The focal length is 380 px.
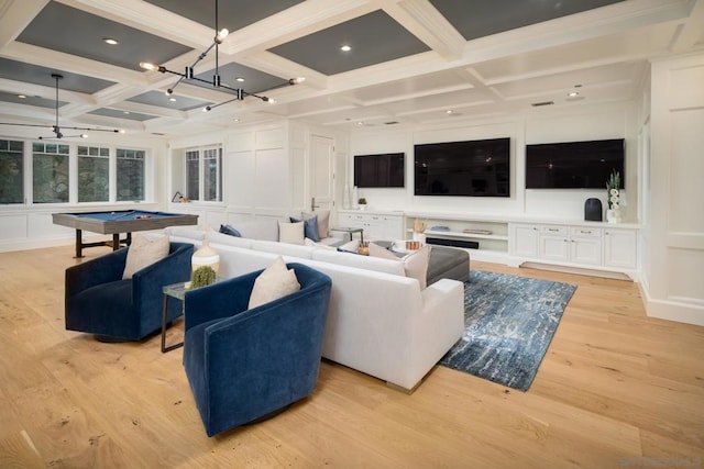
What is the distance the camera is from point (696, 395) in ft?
7.66

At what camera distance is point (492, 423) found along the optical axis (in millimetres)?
2055

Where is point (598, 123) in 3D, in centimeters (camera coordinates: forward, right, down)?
(562, 368, -166)

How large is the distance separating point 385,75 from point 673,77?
285cm

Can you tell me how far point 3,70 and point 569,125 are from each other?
802cm

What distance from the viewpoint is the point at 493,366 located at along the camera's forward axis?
270cm

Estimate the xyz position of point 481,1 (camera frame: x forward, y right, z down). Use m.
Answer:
(3.04, 1.04, -1.88)

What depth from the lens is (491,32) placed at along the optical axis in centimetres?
361

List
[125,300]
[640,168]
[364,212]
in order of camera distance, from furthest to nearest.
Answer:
[364,212]
[640,168]
[125,300]

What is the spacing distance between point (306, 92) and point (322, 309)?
3.94 metres

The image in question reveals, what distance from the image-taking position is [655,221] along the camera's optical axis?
368cm

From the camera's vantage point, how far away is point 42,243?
25.9ft

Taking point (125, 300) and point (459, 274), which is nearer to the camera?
point (125, 300)

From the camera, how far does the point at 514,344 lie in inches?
121

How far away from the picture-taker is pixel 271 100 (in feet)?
13.0

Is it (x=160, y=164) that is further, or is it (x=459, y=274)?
(x=160, y=164)

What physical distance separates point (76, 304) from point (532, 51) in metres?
4.56

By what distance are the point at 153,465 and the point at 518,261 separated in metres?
5.56

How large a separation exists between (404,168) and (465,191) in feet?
4.67

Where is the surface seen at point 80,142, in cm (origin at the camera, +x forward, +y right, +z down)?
(845, -608, -207)

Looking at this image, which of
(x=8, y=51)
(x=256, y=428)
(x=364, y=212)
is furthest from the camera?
(x=364, y=212)

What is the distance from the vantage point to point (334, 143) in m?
7.98

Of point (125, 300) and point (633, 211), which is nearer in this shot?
point (125, 300)
